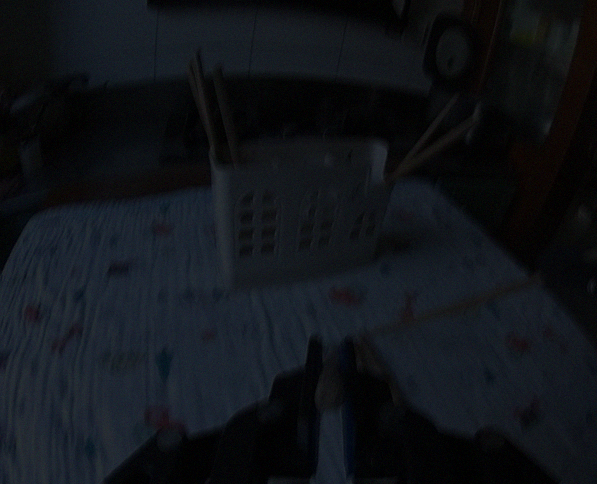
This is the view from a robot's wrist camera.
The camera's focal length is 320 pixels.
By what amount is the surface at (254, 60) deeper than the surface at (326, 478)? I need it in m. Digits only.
0.806
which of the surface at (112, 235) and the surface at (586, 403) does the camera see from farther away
surface at (112, 235)
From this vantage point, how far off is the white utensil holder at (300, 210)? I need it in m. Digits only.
0.310
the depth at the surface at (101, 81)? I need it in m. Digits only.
0.853
